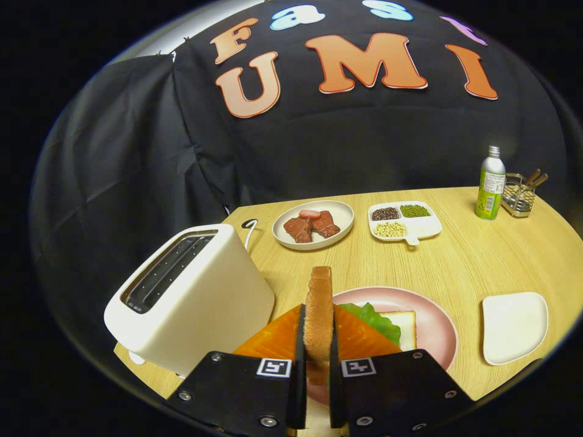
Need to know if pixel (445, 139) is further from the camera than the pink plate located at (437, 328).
yes
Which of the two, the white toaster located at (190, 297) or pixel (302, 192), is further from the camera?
pixel (302, 192)
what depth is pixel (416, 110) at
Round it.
47 cm
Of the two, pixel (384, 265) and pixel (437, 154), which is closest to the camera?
pixel (384, 265)
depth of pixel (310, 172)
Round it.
77 cm
